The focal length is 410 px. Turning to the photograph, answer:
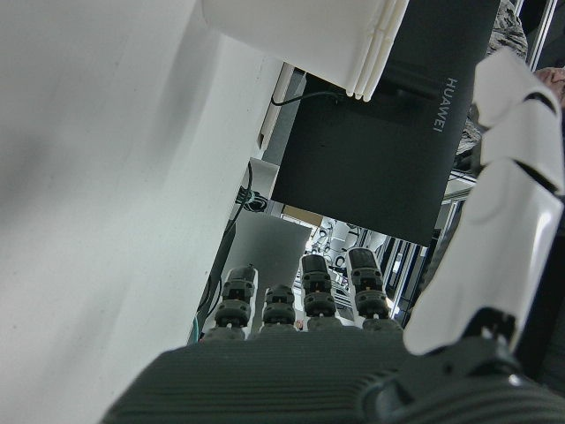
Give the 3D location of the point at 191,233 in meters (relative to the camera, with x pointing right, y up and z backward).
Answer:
(-0.092, -0.018, -0.408)

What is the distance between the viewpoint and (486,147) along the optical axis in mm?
84

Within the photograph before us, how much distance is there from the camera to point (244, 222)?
94.1cm

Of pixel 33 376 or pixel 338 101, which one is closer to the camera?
pixel 33 376

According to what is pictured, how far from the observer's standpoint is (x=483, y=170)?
81 mm

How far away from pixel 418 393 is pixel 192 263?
40.5cm

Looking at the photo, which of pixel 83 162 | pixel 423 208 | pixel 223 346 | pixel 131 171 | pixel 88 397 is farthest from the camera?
pixel 423 208

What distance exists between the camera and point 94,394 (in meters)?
0.292

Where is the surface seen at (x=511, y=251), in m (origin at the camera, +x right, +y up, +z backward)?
(0.039, -0.006, -0.070)

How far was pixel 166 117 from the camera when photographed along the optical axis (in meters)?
0.258

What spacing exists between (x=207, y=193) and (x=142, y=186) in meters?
0.164

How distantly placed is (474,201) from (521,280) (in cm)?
1.7

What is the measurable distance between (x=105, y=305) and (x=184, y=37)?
0.173m

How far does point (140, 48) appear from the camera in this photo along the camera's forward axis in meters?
0.201

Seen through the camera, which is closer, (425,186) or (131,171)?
(131,171)

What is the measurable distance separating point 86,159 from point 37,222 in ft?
0.118

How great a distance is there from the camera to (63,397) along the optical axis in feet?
0.800

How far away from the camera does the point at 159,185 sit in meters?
0.283

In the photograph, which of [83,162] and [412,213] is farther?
[412,213]

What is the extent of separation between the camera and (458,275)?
74 millimetres

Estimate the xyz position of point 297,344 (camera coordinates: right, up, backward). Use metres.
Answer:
(0.003, -0.028, -0.089)

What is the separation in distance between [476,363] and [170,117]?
240 millimetres

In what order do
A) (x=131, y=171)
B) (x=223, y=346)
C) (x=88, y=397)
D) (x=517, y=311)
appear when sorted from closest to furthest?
(x=517, y=311) < (x=223, y=346) < (x=131, y=171) < (x=88, y=397)
